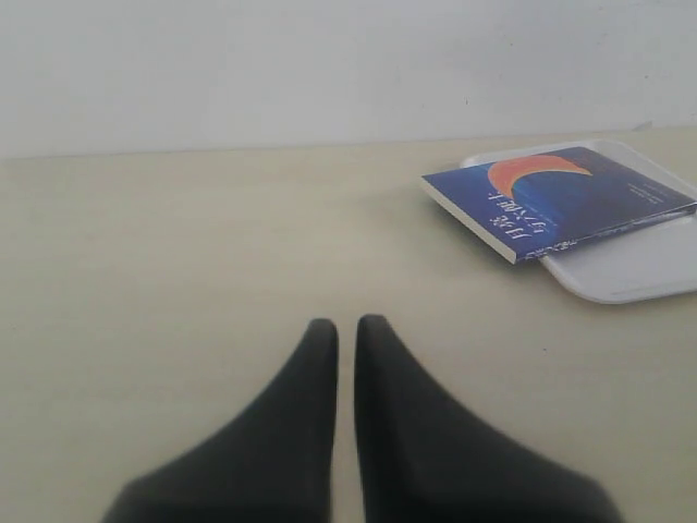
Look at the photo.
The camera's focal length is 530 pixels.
From where the picture was taken, the spot at (554, 477) is about 6 cm away.
Judging by eye, the spot at (225, 149) is 69 cm from the camera.
The camera sees the spot at (517, 119) at a depth of 67 cm.
Given the spot at (581, 439) and the tray located at (644, 262), the farther one from the lens is the tray located at (644, 262).
The scene depth at the spot at (80, 23) is 60 cm.
Taking depth into account, the tray located at (644, 262) and the spot at (296, 178) are 35 cm apart.
The range from the camera to the spot at (296, 178) is 61 cm.
